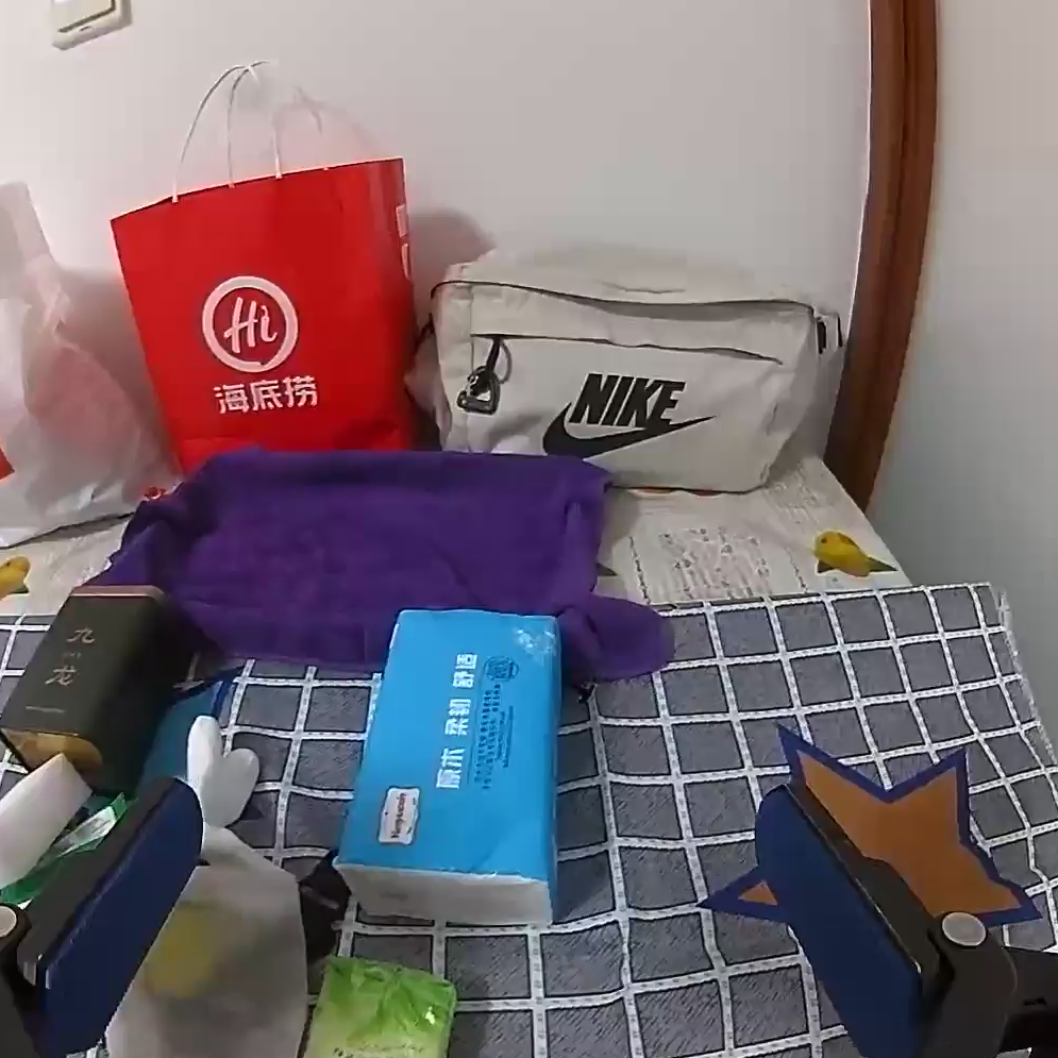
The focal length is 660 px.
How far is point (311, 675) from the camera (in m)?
0.401
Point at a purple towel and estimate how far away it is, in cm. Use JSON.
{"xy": [383, 544], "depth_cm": 49.3}
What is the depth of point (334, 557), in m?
0.487
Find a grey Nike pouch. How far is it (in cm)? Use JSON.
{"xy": [625, 374], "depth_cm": 49.6}
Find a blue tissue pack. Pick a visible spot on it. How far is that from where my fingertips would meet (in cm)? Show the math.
Where the fingertips would meet: at (485, 777), depth: about 12.9 cm
Blue tissue pack: at (460, 758), depth: about 28.2 cm
Ahead = object depth - fingertip depth = 28.2 - 12.9 = 15.3 cm
Right of the fingertips: about -0.9 cm
Down from the fingertips: about 3.5 cm
Distance = sqrt(ahead^2 + right^2 + down^2) = sqrt(15.3^2 + (-0.9)^2 + 3.5^2) = 15.7 cm
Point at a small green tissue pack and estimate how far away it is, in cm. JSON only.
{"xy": [373, 1050], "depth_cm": 21.0}
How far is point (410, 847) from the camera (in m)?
0.252
